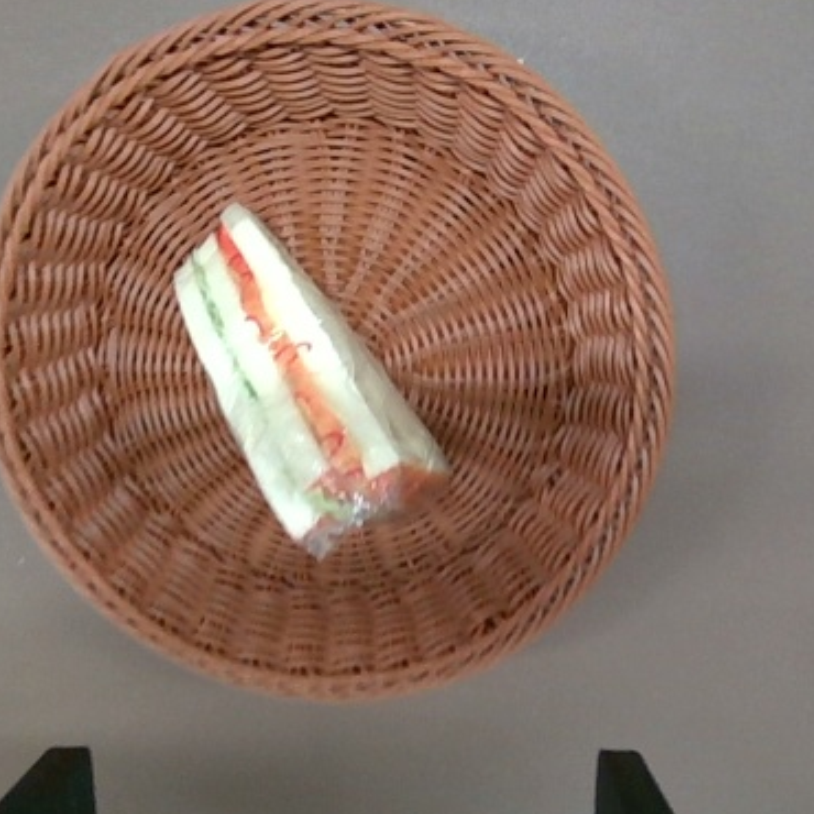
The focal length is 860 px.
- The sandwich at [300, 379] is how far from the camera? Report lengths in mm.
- 309 millimeters
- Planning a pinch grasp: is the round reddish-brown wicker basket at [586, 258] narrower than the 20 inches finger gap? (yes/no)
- yes
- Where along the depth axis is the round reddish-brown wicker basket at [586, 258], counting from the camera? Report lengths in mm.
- 354 millimeters
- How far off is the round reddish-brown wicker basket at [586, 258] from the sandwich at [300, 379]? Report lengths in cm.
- 13.4 centimeters
